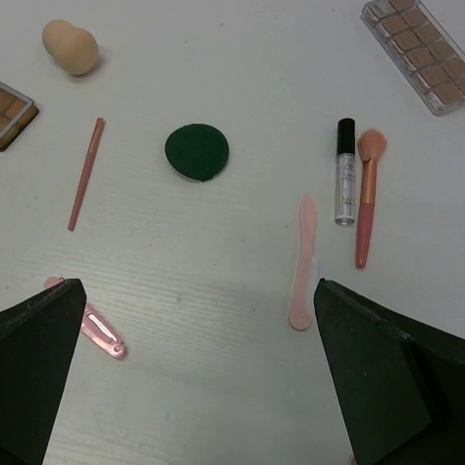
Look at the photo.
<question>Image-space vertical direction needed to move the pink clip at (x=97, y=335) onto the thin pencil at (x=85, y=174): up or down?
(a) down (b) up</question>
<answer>(b) up</answer>
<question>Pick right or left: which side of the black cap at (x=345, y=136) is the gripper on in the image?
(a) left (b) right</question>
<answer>(a) left</answer>
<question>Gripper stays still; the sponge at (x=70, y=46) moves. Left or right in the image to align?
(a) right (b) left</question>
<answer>(a) right</answer>
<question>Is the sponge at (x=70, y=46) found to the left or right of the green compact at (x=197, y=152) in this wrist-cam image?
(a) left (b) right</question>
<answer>(a) left</answer>
